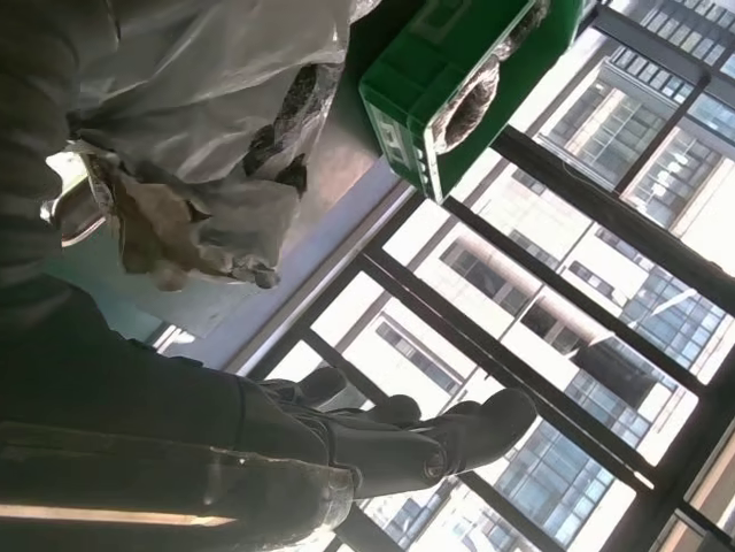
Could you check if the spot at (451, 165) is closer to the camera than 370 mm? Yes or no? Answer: no
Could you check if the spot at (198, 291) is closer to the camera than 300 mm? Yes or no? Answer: no
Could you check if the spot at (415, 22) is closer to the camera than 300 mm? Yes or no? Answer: no
